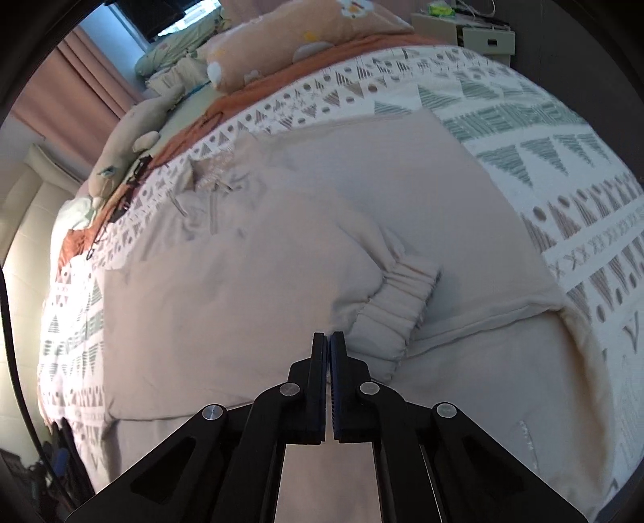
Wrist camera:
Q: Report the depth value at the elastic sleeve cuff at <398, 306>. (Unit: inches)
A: about 6.1 in
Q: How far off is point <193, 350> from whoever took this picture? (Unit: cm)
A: about 23.2 cm
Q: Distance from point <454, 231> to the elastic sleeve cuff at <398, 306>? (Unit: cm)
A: about 9.1 cm
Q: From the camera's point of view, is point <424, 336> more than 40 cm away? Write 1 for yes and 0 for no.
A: 0
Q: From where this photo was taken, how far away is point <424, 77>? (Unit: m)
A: about 0.303 m
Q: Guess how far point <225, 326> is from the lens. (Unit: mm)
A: about 229 mm
